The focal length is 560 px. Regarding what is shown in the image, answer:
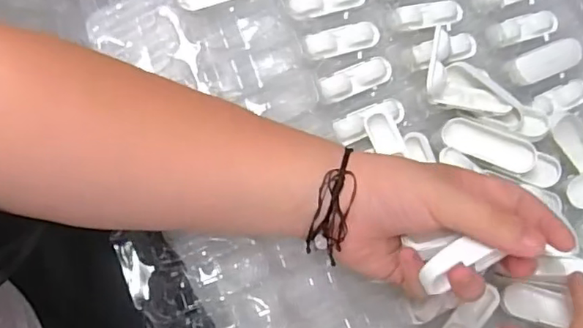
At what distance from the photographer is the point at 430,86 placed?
0.404 meters

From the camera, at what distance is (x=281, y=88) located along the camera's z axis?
0.403m

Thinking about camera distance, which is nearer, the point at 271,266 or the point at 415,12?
the point at 271,266

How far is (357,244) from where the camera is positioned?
1.089 feet

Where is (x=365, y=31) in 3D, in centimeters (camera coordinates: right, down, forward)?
(5.6, -9.9, 42.1)

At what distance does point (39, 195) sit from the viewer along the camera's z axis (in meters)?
0.309

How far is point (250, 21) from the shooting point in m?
0.417

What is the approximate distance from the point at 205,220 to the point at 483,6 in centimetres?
27.9

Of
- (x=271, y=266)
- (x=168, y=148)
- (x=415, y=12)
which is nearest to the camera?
(x=168, y=148)

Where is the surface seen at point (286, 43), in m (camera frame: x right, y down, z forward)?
(-0.004, -0.088, 0.412)

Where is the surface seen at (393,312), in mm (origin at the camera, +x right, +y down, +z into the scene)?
(71, 103, 391)

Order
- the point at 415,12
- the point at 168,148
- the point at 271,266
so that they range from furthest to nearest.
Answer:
the point at 415,12
the point at 271,266
the point at 168,148

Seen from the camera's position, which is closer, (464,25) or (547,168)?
(547,168)

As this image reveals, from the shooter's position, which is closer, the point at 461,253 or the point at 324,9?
the point at 461,253

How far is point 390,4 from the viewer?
42.6 centimetres

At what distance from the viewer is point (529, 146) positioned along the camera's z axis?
1.308 feet

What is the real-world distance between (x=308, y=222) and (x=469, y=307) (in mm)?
139

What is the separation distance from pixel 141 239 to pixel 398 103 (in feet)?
0.692

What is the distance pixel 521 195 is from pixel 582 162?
128 mm

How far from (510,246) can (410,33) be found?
0.645 feet

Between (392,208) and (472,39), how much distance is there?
19.5 centimetres

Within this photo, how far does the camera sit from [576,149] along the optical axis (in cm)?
42.7

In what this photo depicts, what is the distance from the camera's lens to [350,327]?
1.281ft
